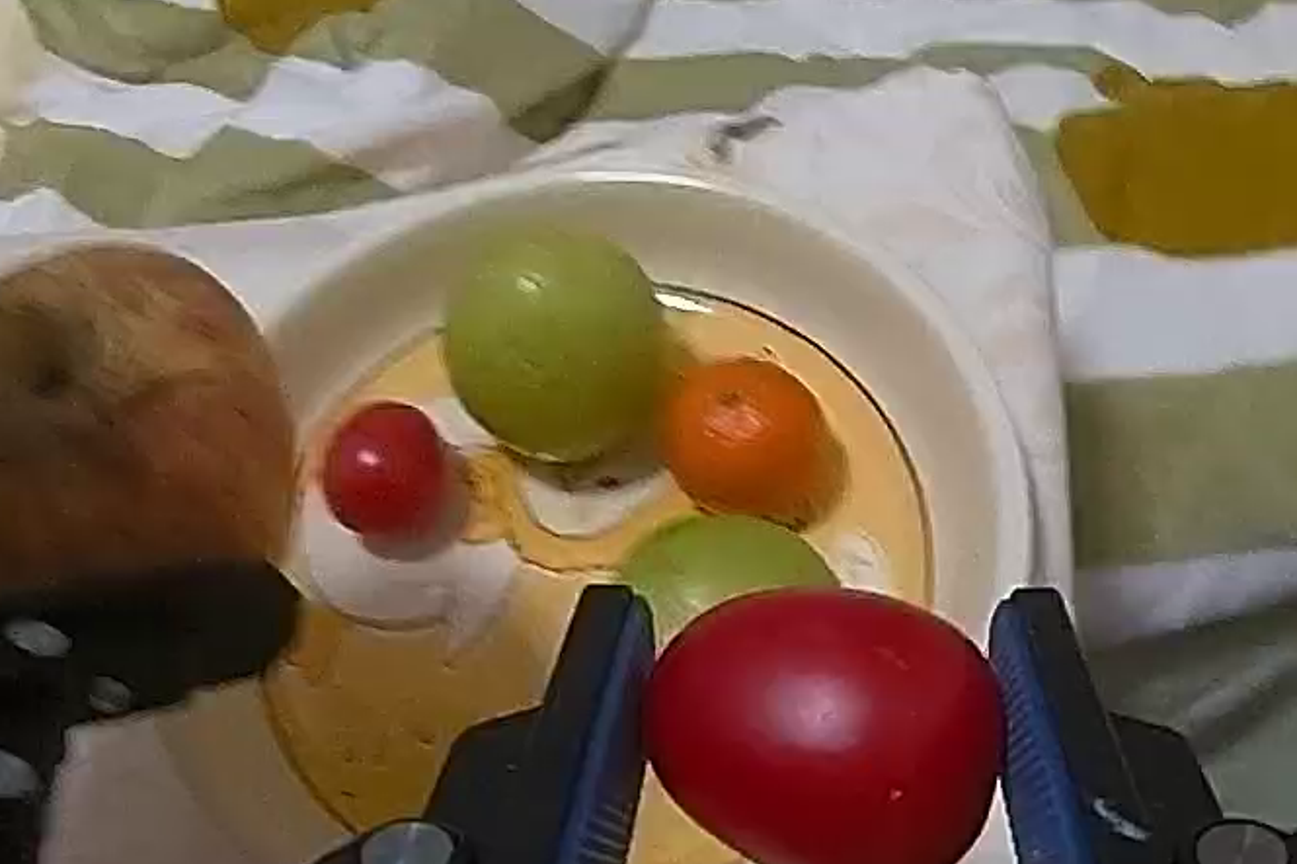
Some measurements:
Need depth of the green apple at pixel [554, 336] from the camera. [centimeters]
25.9cm

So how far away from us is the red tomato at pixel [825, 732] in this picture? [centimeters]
10.0cm

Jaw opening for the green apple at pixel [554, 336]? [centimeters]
5.2cm

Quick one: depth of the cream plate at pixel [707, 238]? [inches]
12.1in

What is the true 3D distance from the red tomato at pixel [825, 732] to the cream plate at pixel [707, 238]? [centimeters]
21.7cm

